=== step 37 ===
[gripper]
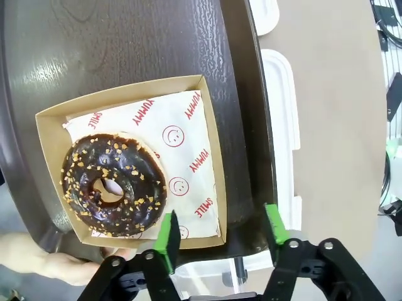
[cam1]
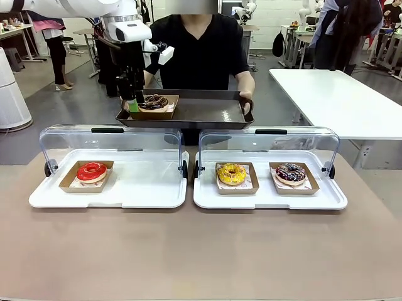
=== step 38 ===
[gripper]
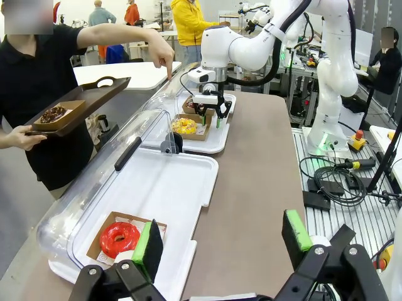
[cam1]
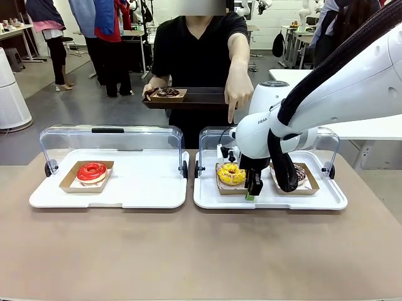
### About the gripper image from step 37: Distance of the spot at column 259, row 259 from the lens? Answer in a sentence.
The spot at column 259, row 259 sits 46.3 cm from the camera.

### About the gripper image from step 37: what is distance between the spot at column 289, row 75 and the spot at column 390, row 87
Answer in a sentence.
The Euclidean distance from the spot at column 289, row 75 to the spot at column 390, row 87 measures 43.8 cm.

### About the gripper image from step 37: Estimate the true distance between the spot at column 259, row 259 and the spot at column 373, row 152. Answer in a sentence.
The Euclidean distance from the spot at column 259, row 259 to the spot at column 373, row 152 measures 35.4 cm.

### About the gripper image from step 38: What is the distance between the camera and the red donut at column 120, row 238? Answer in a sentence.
The range from the camera to the red donut at column 120, row 238 is 44.2 cm.

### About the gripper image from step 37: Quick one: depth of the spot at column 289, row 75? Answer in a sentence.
The spot at column 289, row 75 lies at roughly 34.4 cm from the camera.

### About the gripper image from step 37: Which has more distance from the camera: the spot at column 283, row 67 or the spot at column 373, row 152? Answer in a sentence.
Comparing the spot at column 373, row 152 with the spot at column 283, row 67, the object at greater depth is the spot at column 373, row 152.

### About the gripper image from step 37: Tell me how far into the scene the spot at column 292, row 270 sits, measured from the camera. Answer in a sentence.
Looking through the camera, the spot at column 292, row 270 is about 7.9 cm away.

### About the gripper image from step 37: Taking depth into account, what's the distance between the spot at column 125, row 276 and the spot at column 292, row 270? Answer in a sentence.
The estimated distance from the spot at column 292, row 270 to the spot at column 125, row 276 is 7.2 cm.

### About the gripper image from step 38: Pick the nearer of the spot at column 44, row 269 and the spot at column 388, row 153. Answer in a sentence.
From the camera's viewpoint, the closer of the spot at column 44, row 269 and the spot at column 388, row 153 is the spot at column 44, row 269.

